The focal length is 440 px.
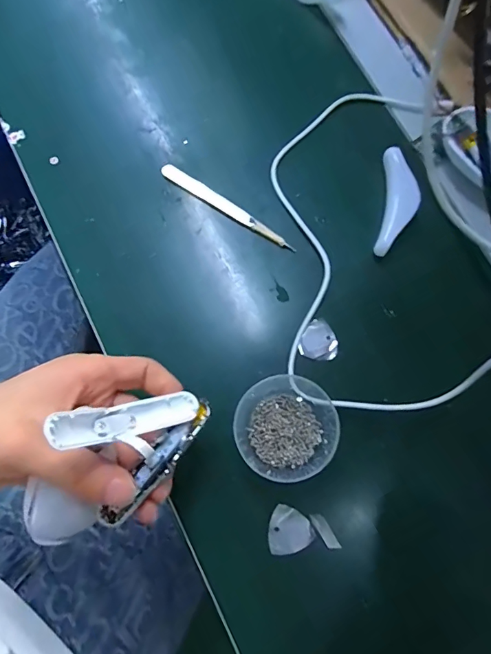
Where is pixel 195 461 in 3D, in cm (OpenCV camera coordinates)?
(-3.5, 9.6, 31.1)

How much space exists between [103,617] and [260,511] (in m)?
0.194

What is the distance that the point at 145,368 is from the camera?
27.6 cm

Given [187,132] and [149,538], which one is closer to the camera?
[187,132]

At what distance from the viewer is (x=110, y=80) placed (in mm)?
388

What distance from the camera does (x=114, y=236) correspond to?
0.352m

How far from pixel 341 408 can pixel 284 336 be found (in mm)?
67

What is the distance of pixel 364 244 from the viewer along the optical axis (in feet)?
1.119

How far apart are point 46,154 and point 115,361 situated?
21.4cm

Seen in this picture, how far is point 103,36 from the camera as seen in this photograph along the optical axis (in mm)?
395

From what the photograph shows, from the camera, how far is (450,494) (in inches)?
13.28

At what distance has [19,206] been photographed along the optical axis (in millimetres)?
974

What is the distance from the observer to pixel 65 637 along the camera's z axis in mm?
362

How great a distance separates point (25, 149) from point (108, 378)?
0.239m

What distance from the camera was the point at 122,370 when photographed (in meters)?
0.269

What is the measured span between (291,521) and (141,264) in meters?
0.223

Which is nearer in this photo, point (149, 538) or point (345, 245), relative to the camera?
point (345, 245)

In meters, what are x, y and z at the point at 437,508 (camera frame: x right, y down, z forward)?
(0.147, 0.140, 0.336)

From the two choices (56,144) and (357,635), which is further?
(56,144)

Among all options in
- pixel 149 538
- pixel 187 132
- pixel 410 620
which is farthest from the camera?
pixel 149 538

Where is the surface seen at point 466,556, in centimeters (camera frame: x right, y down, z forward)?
(15.8, 16.4, 31.2)

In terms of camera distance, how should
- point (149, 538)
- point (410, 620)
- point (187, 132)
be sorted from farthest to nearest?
point (149, 538) → point (187, 132) → point (410, 620)

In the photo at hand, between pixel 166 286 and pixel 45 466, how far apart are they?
0.168m
